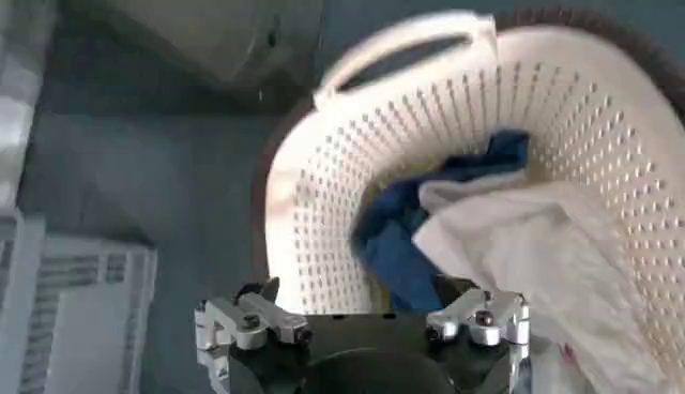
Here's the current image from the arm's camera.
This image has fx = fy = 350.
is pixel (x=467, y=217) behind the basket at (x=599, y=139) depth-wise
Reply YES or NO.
YES
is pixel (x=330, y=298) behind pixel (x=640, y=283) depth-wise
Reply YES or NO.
YES
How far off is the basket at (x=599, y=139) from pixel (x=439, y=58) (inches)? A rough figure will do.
5 inches
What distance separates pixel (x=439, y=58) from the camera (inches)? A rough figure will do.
9 inches
